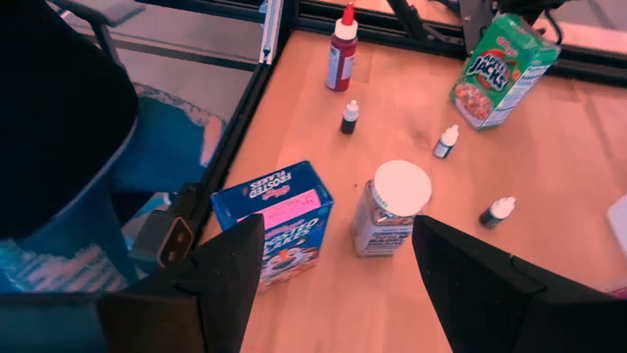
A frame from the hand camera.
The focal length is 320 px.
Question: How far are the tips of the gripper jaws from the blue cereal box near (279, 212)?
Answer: About 100 millimetres

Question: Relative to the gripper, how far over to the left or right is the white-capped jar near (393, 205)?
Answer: Right: 51 millimetres

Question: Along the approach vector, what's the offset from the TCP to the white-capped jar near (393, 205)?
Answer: About 121 millimetres

